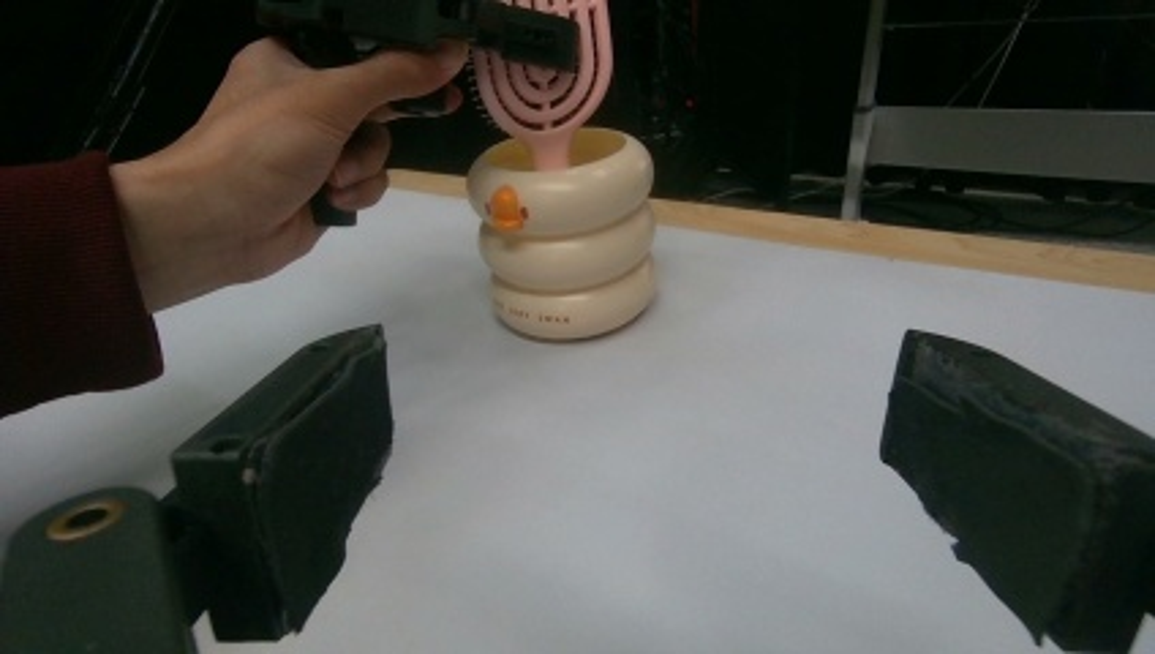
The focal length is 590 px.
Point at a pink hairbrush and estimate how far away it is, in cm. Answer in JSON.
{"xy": [543, 102], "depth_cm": 28.9}
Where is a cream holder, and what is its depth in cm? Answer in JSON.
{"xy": [567, 219], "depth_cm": 29.5}
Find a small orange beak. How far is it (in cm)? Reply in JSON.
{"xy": [508, 211], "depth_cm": 29.3}
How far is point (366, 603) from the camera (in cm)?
21.3
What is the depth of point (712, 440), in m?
0.263
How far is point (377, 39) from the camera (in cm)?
23.3
